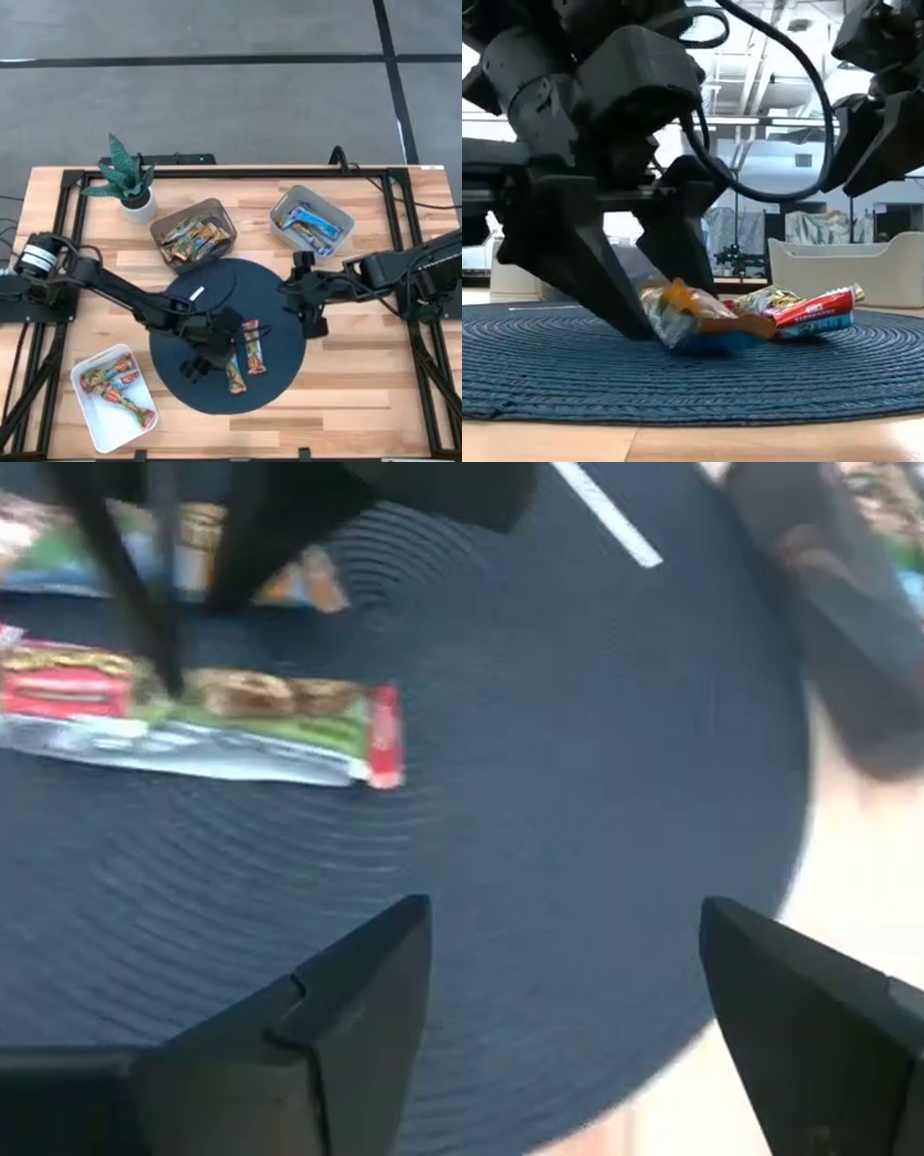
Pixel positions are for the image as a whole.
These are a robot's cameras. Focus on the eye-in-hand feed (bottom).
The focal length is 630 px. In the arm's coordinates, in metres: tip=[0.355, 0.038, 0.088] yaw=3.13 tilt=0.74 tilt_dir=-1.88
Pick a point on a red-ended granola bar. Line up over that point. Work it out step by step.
Red-ended granola bar: pixel (180, 723)
Where the gripper would land: (457, 974)
Gap right in the image: about -0.091 m
Gap up in the image: about 0.071 m
Image right, in the arm's axes = (cos(yaw), sin(yaw)) = (cos(3.13), sin(3.13)) = (-1.000, 0.012)
Image up, in the arm's axes = (-sin(yaw), cos(yaw)) = (-0.012, -1.000)
Move = gap right * image right + gap up * image up = -0.091 * (-1.000, 0.012) + 0.071 * (-0.012, -1.000) = (0.090, -0.072) m
New position = tip + move = (0.355, 0.038) + (0.090, -0.072) = (0.445, -0.034) m
Length of the move = sqrt(0.090^2 + (-0.072)^2) = 0.115 m
Lined up before the move (within 0.02 m)? 0.115 >= 0.02, so no
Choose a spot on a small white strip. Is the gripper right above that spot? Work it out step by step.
Small white strip: pixel (603, 516)
Where the gripper would land: (457, 974)
Gap right in the image: about 0.061 m
Gap up in the image: about 0.202 m
Image right, in the arm's axes = (cos(yaw), sin(yaw)) = (cos(3.13), sin(3.13)) = (-1.000, 0.012)
Image up, in the arm's axes = (-sin(yaw), cos(yaw)) = (-0.012, -1.000)
Move = gap right * image right + gap up * image up = 0.061 * (-1.000, 0.012) + 0.202 * (-0.012, -1.000) = (-0.063, -0.201) m
New position = tip + move = (0.355, 0.038) + (-0.063, -0.201) = (0.292, -0.163) m
Length of the move = sqrt((-0.063)^2 + (-0.201)^2) = 0.211 m
Lined up (within 0.02 m)? 0.211 >= 0.02, so no
